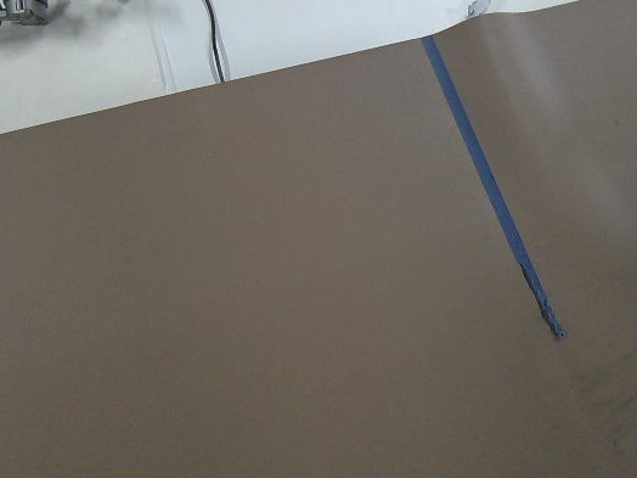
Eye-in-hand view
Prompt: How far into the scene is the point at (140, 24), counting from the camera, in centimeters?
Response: 56.5

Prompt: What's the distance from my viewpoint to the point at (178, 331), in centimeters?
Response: 37.9

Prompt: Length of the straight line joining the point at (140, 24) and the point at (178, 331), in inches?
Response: 13.5

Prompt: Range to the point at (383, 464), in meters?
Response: 0.359

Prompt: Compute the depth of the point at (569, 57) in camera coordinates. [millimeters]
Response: 456

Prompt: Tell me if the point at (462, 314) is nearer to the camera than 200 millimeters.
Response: no

